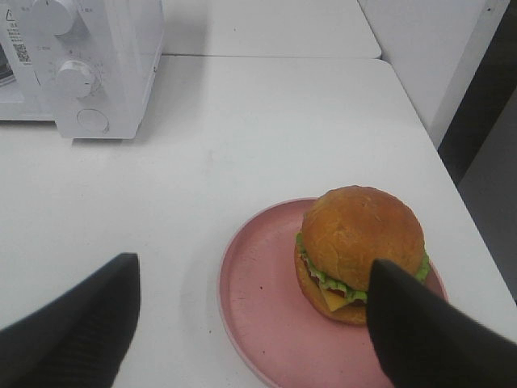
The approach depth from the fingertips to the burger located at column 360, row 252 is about 16.9 cm.
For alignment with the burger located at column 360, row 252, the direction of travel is right.
